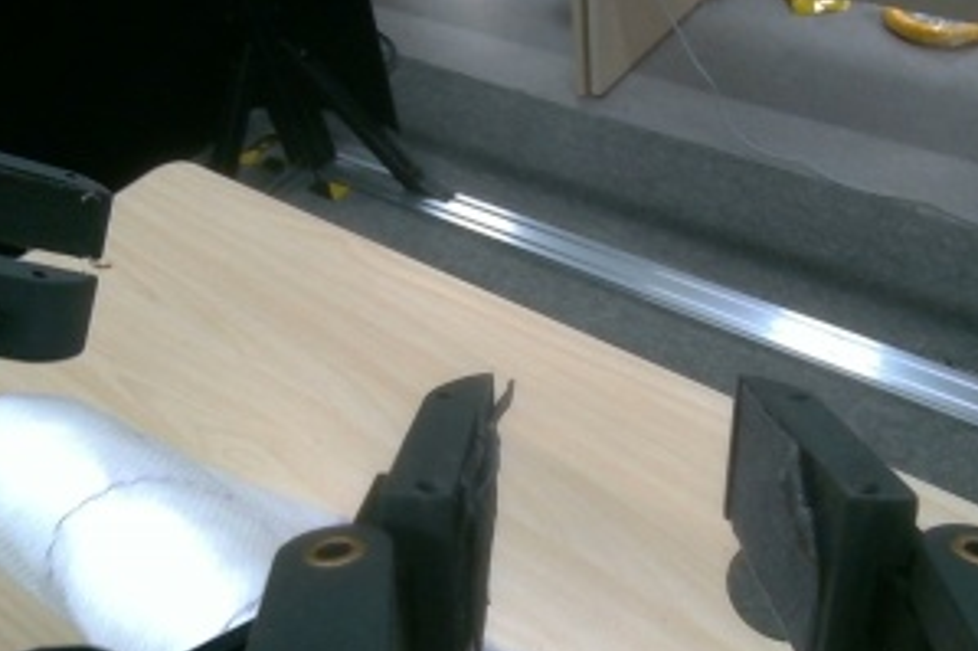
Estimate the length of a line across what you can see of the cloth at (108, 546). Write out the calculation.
True span ≈ 4.1 cm
Edge pixels: (75, 622), (155, 443)
Span in pixels = √((155 − 75)² + (622 − 443)²) = 196 px
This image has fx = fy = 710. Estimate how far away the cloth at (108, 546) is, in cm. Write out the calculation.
Depth = focal length × true span / span in pixels = 710 × 4.1 / 196 = 14.9 cm
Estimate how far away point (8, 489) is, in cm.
14.5
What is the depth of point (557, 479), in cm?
36.6
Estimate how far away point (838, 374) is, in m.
1.15
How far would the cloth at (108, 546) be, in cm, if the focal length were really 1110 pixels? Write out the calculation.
Depth = focal length × true span / span in pixels = 1110 × 4.1 / 196 = 23.2 cm
